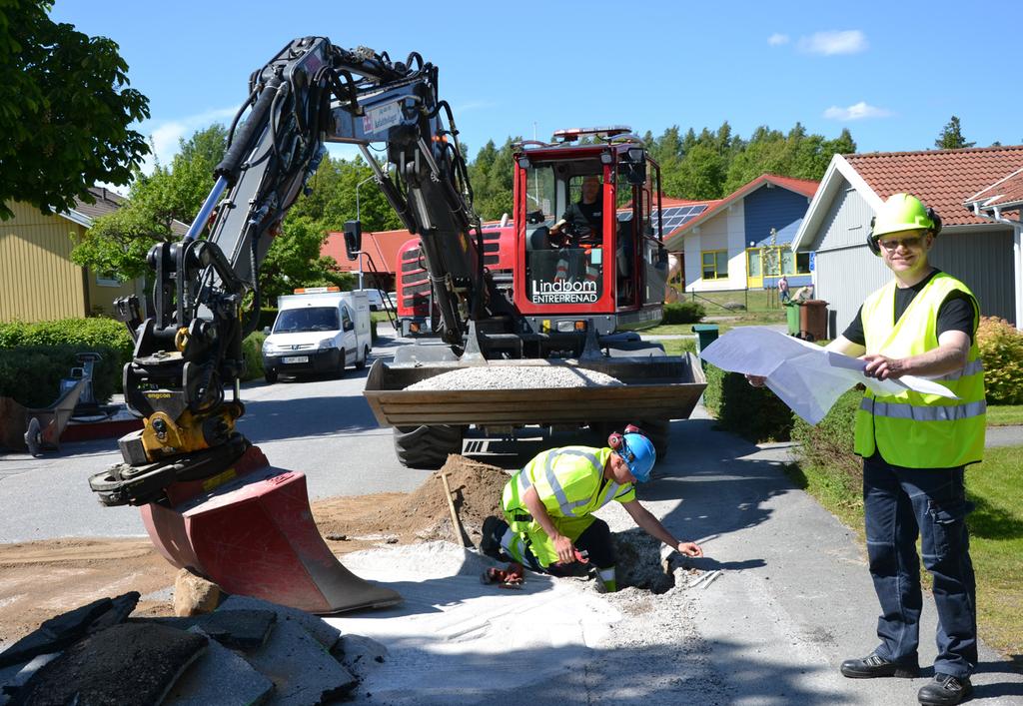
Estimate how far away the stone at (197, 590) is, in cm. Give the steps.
Edge pixels: (172, 593), (222, 593)
Real span ≈ 27.6 cm
Apparent span = 222 - 172 = 50 px
Focal length ≈ 1020 px
Distance = focal length · real span / apparent span = 1020 · 27.6 / 50 = 563.0 cm
